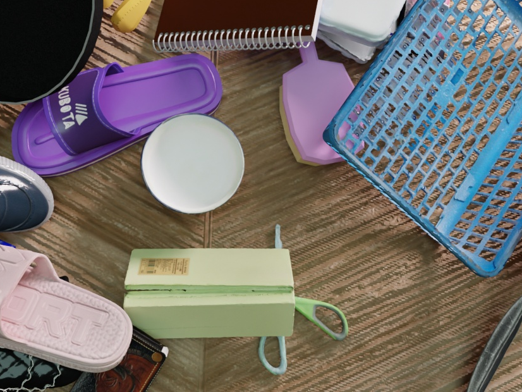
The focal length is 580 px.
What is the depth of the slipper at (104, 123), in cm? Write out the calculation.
Opposite edges: (12, 152), (215, 66)
True size across the line of sight ≈ 26.1 cm
Size in the image = sqrt((215 - 12)^2 + (152 - 66)^2) = 220 px
Depth = focal length * true size / size in the image = 580 * 26.1 / 220 = 68.8 cm
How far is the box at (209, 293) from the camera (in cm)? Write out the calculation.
Opposite edges: (123, 298), (294, 297)
True size across the line of sight ≈ 19.4 cm
Size in the image = sqrt((294 - 123)^2 + (298 - 297)^2) = 171 px
Depth = focal length * true size / size in the image = 580 * 19.4 / 171 = 65.8 cm
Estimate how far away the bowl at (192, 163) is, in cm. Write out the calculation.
Opposite edges: (140, 163), (245, 163)
True size across the line of sight ≈ 12.3 cm
Size in the image = 245 - 140 = 105 px
Depth = focal length * true size / size in the image = 580 * 12.3 / 105 = 67.9 cm
